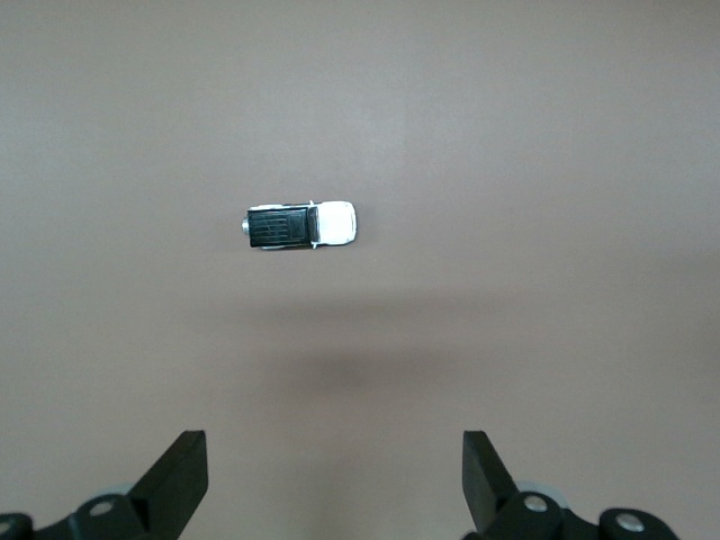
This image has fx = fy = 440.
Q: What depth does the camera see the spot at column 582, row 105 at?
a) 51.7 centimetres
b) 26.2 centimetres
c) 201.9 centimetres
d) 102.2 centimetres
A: a
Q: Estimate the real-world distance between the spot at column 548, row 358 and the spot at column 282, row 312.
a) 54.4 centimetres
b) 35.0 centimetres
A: b
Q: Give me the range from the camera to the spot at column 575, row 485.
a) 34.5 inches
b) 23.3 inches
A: b
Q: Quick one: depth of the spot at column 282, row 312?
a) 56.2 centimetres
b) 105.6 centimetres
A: a
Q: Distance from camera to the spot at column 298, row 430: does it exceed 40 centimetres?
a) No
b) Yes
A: b
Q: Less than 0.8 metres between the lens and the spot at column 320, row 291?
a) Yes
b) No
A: a
